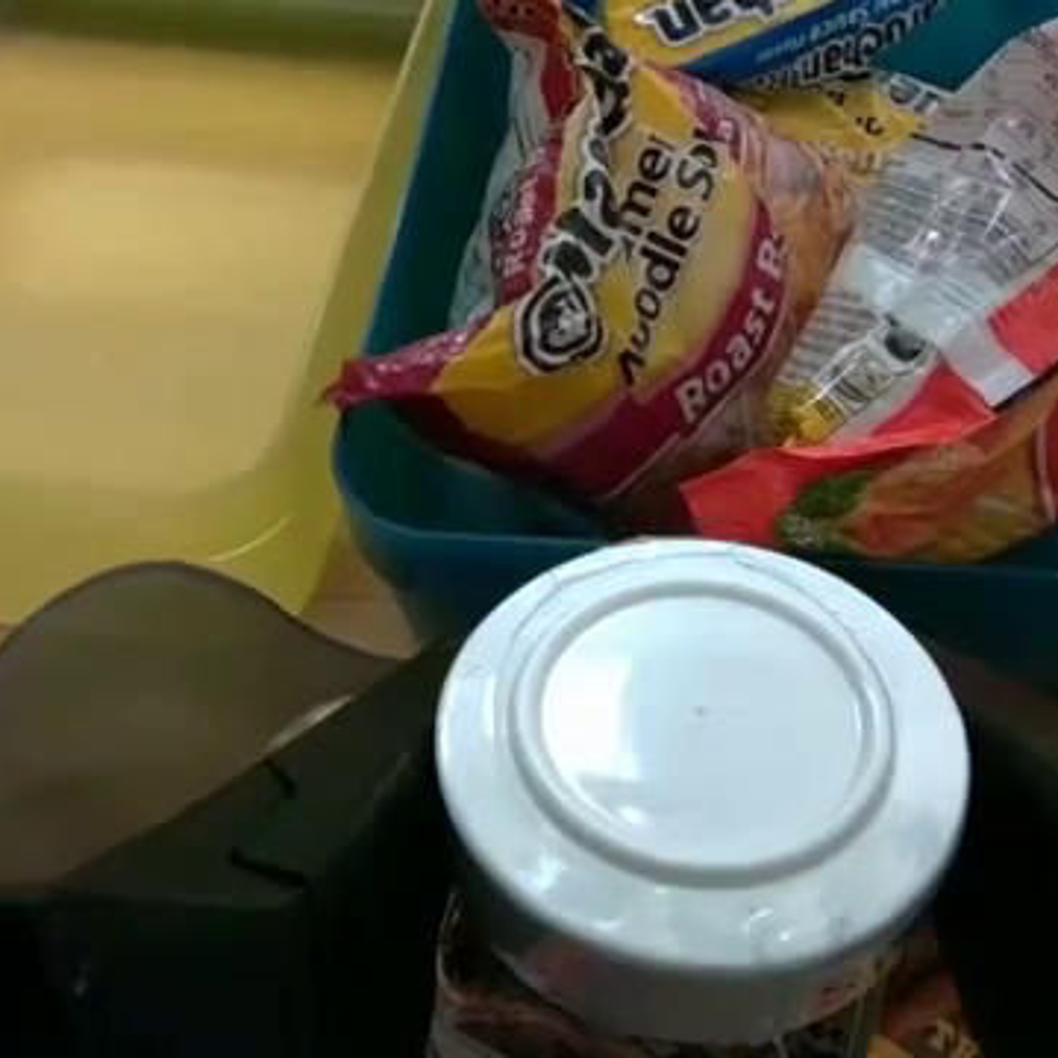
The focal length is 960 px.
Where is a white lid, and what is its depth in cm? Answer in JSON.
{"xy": [703, 739], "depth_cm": 7.7}
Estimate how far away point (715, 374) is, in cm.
19.1
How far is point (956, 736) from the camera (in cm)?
8.0
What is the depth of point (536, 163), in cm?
17.5
